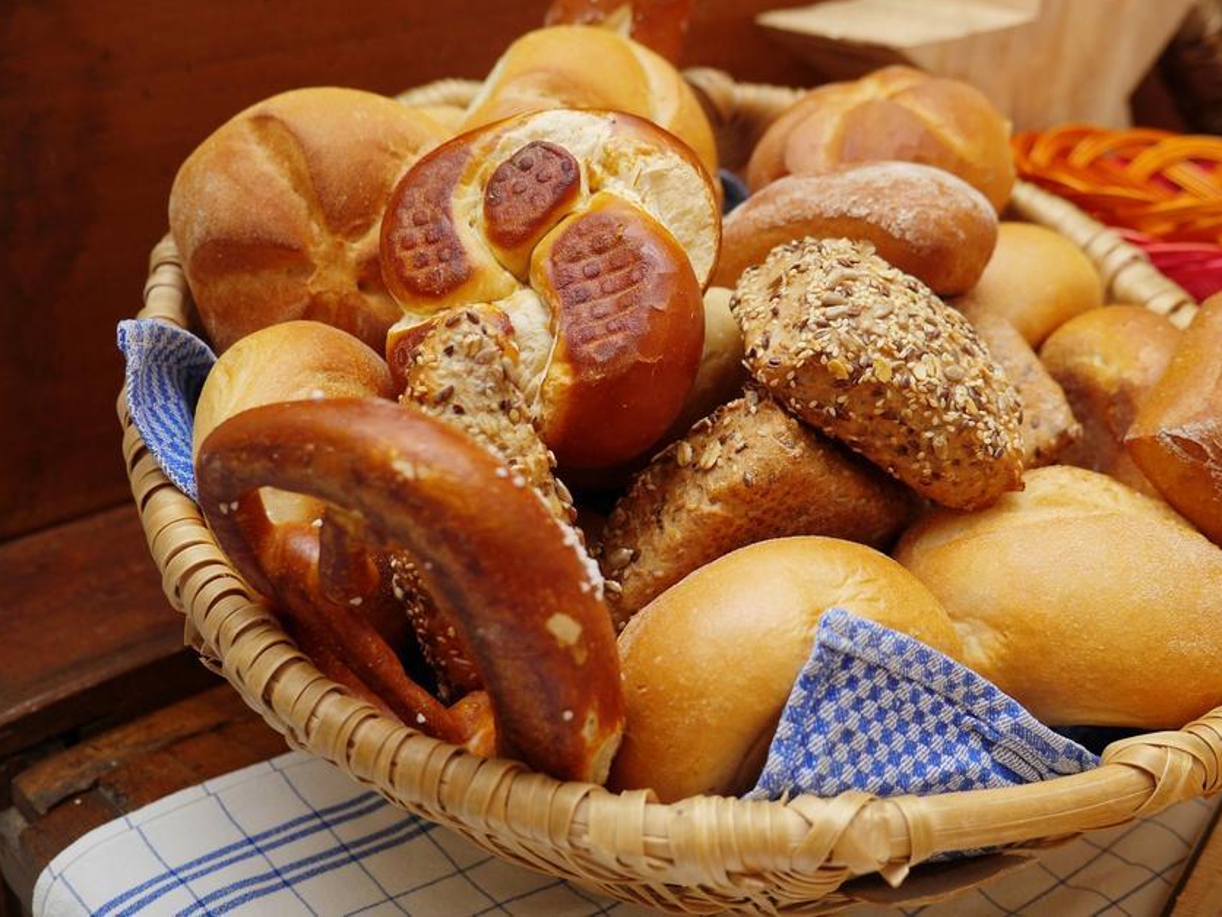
lens-to-blue checkered napkin at [902, 723] distance: 23.8 inches.
distance the blue checkered napkin at [902, 723] to the bread roll at [1091, 601]: 3.6 inches.
the bread roll at [1091, 601] z distance from camera: 25.9 inches.
